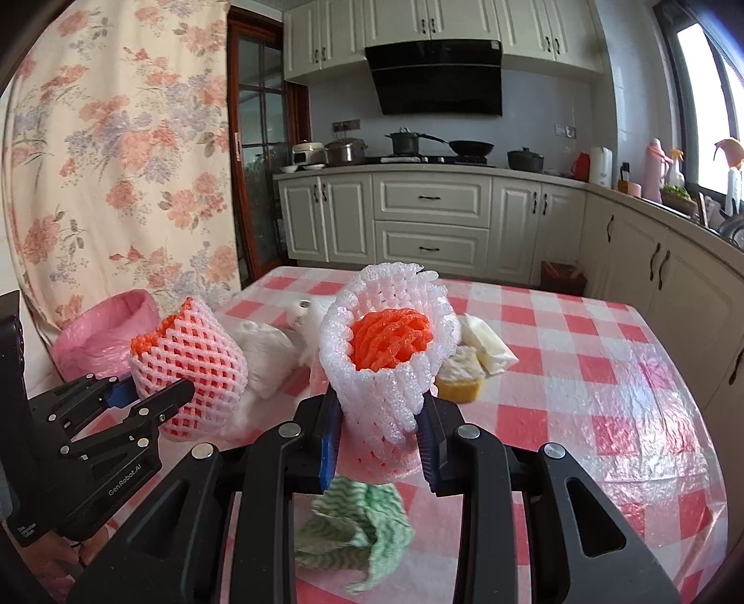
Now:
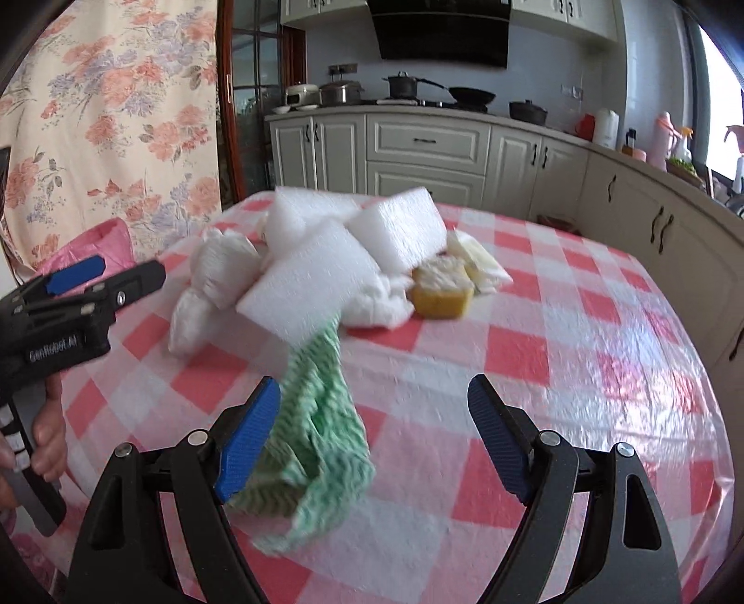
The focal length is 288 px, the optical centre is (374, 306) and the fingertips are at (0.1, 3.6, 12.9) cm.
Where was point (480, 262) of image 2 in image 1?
[489, 347]
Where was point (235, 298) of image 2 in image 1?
[277, 387]
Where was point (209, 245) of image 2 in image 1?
[250, 342]
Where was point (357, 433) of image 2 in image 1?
[396, 504]
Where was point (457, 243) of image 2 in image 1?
[469, 329]
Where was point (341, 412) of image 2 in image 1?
[383, 489]
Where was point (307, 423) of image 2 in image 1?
[361, 502]
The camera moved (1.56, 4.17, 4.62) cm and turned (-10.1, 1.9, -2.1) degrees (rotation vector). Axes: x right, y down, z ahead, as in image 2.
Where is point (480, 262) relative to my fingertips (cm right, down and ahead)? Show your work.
In image 1: (489, 347)
Lens distortion: too large to triangulate
Estimated depth ≈ 28.1 cm
Right of the camera ≈ 11.0 cm
Down from the camera ≈ -4.6 cm
From the fingertips = (right, down, depth) − fingertips = (11.0, -4.6, 28.1) − (0.1, 3.6, 12.9) = (10.9, -8.2, 15.2) cm
If I closed now, would that point be between the fingertips? no
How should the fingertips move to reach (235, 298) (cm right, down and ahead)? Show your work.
In image 1: (277, 387)
Lens distortion: too large to triangulate
Estimated depth ≈ 25.7 cm
Right of the camera ≈ -13.5 cm
Down from the camera ≈ -0.9 cm
From the fingertips = (right, down, depth) − fingertips = (-13.5, -0.9, 25.7) − (0.1, 3.6, 12.9) = (-13.6, -4.5, 12.8) cm
If I closed now, would that point be between the fingertips? no
